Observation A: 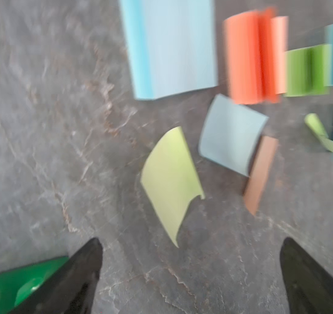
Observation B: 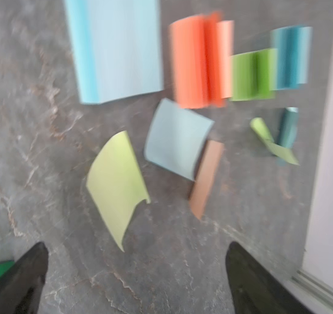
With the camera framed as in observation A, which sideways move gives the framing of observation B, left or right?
right
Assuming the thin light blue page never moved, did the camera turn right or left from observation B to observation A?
left
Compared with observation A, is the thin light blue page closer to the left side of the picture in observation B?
yes
